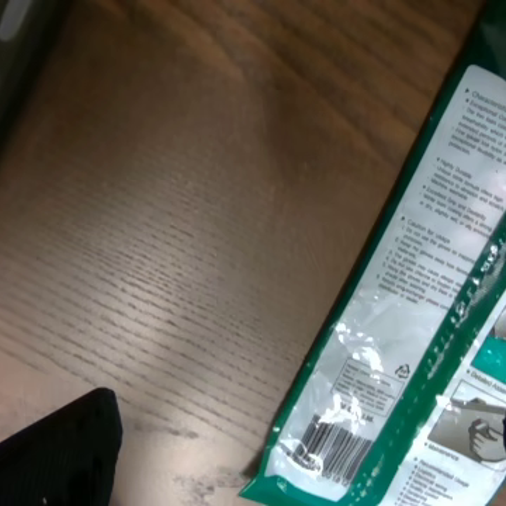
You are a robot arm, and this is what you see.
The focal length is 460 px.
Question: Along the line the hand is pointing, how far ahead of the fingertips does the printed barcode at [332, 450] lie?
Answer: 10.7 centimetres

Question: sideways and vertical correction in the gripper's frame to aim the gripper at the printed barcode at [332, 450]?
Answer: Right by 1.3 centimetres / down by 13.6 centimetres

